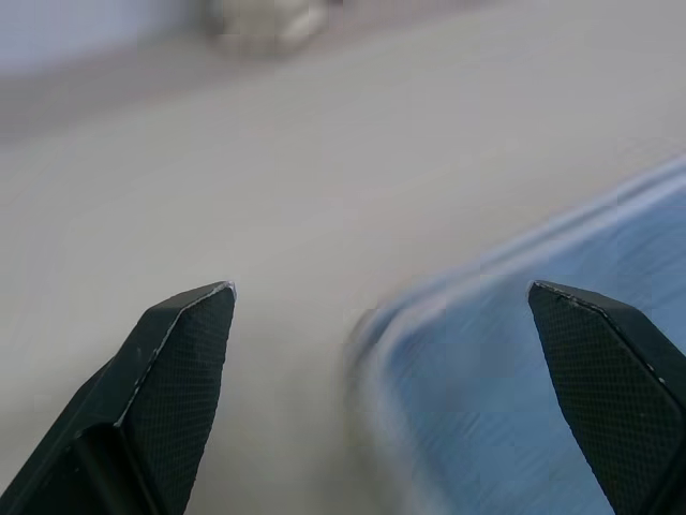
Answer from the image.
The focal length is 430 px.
[request] What's nearer the camera in this picture, the surface at (602, 249) or the surface at (611, 497)?
[reply] Looks like the surface at (611, 497).
[request] Depth to the surface at (578, 326), please.
[reply] It's roughly 8.0 cm from the lens.
[request] Is distance camera to the surface at (671, 185) smaller than 40 cm? Yes or no?
[reply] Yes
[request] Report the depth value at the surface at (620, 355).
[reply] 6.9 cm from the camera.
[request] What is the depth value of the surface at (627, 339)?
[reply] 6.8 cm, roughly.
[request] The surface at (161, 346): more than 13 cm from the lens or not? Yes or no?
[reply] No
